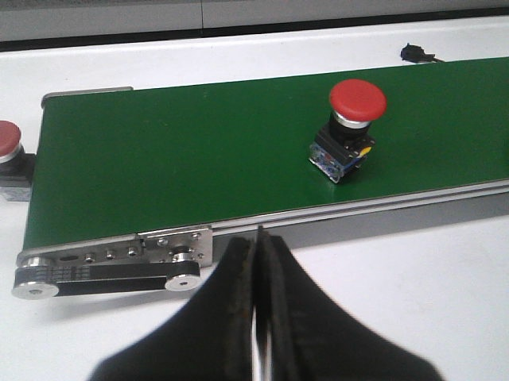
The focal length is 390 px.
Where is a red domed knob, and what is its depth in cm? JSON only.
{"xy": [358, 99], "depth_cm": 26.6}
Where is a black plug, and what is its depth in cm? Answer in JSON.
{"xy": [412, 53], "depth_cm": 51.6}
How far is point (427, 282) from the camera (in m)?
0.341
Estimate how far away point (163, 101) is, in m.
0.357
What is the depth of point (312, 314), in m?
0.075
